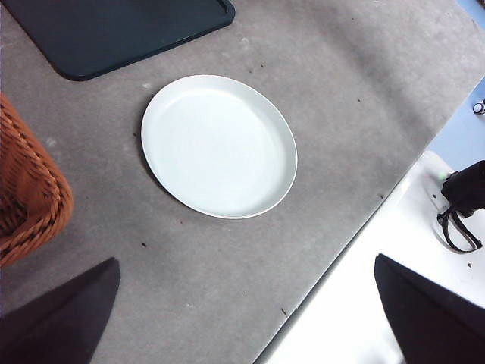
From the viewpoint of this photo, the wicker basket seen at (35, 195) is 0.28 m away.
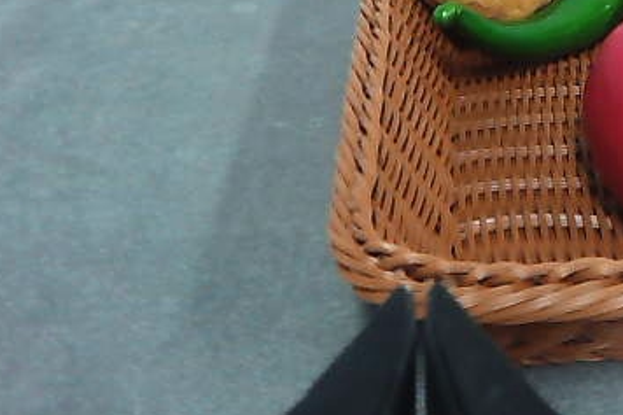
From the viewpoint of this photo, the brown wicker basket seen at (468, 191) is 0.31 m away.
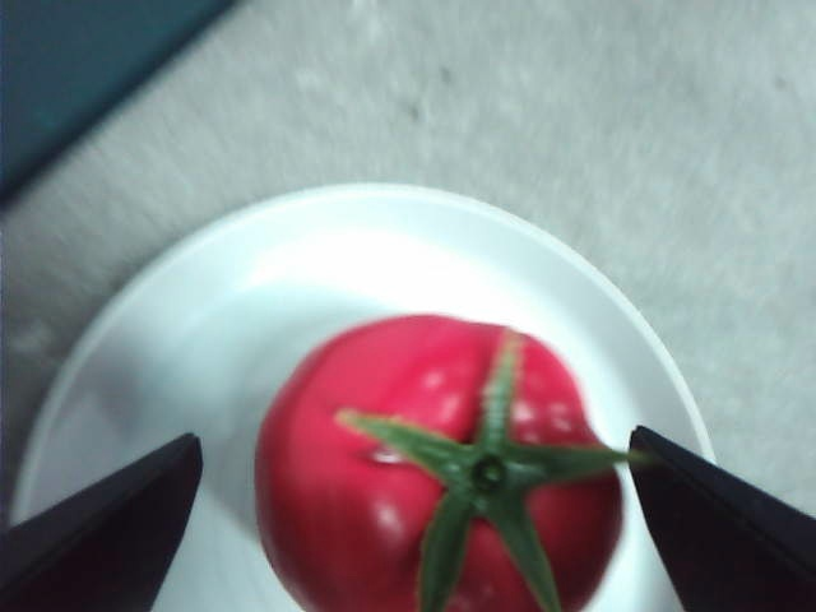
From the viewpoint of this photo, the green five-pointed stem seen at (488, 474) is 0.10 m away.
